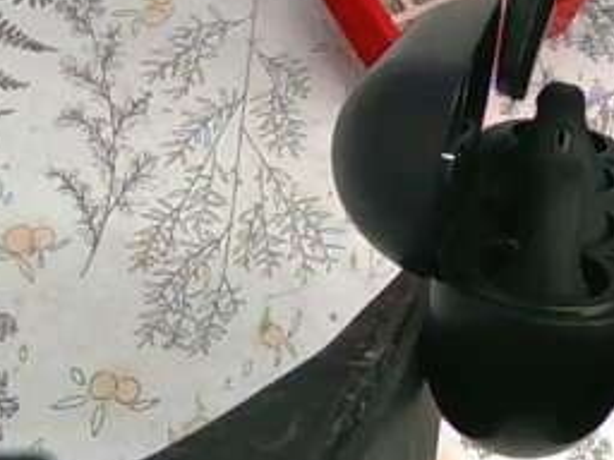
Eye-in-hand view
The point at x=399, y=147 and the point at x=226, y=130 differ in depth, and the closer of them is the point at x=399, y=147.
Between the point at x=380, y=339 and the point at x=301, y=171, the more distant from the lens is the point at x=301, y=171.
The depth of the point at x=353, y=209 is eleven centimetres.
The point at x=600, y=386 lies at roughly eleven centimetres from the camera.
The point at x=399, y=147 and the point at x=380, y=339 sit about two centimetres from each other.
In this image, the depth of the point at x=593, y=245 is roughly eleven centimetres.
